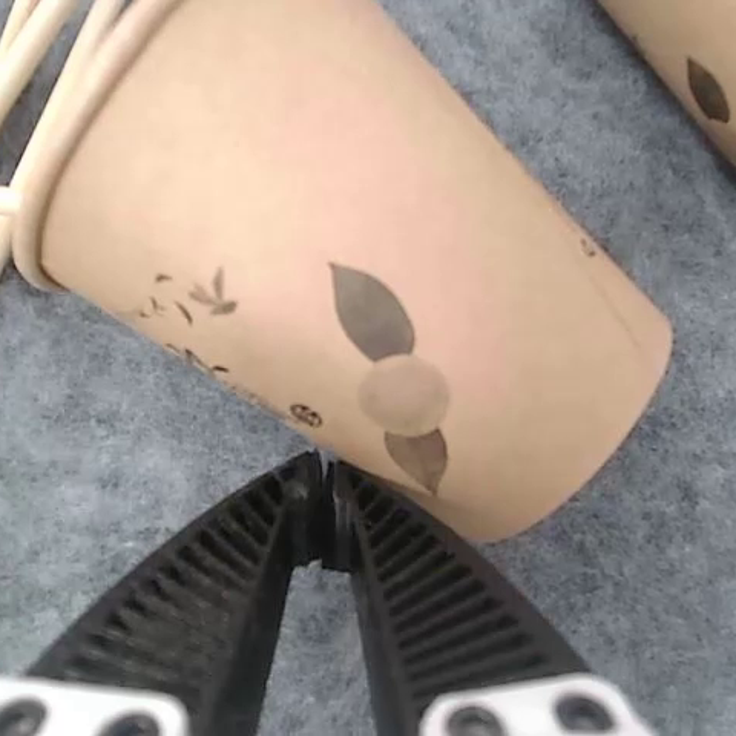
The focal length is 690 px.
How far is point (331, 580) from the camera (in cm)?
14.3
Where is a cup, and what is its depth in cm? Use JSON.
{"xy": [342, 278], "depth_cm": 10.2}
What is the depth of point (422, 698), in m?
0.078
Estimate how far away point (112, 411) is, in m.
0.144
